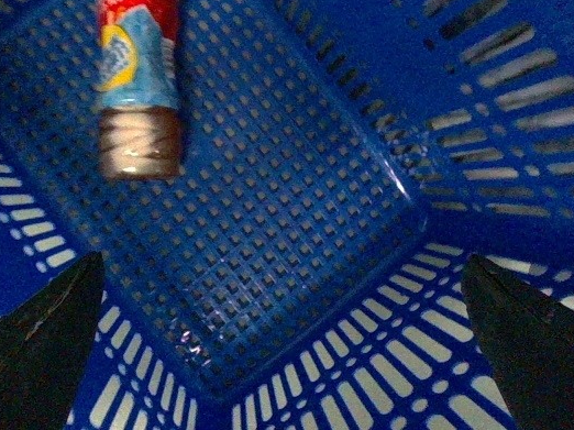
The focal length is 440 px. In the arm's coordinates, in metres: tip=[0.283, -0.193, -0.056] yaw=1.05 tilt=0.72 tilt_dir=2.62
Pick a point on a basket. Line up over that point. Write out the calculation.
Basket: at (507, 121)
Where the gripper would land: (249, 262)
Offset right in the picture ≈ 0.138 m
Offset up in the picture ≈ 0.080 m
Picture right, in the arm's axes = (cos(yaw), sin(yaw)) = (cos(1.05), sin(1.05)) = (0.498, 0.867)
Picture up, in the arm's axes = (-sin(yaw), cos(yaw)) = (-0.867, 0.498)
Move = offset right × picture right + offset up × picture up = 0.138 × (0.498, 0.867) + 0.080 × (-0.867, 0.498) = (-0.001, 0.159) m
Goal = tip + move = (0.283, -0.193) + (-0.001, 0.159) = (0.282, -0.034) m
Length of the move = √((-0.001)² + 0.159²) = 0.159 m
Lined up before moving (within 0.02 m)? 0.159 ≥ 0.02, so no
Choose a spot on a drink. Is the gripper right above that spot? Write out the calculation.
Drink: at (134, 44)
Where the gripper would land: (249, 262)
Offset right in the picture ≈ -0.089 m
Offset up in the picture ≈ 0.157 m
Picture right, in the arm's axes = (cos(yaw), sin(yaw)) = (cos(1.05), sin(1.05)) = (0.498, 0.867)
Picture up, in the arm's axes = (-sin(yaw), cos(yaw)) = (-0.867, 0.498)
Move = offset right × picture right + offset up × picture up = -0.089 × (0.498, 0.867) + 0.157 × (-0.867, 0.498) = (-0.180, 0.001) m
Goal = tip + move = (0.283, -0.193) + (-0.180, 0.001) = (0.103, -0.192) m
Length of the move = √((-0.180)² + 0.001²) = 0.180 m
Lined up (within 0.02 m)? 0.180 ≥ 0.02, so no
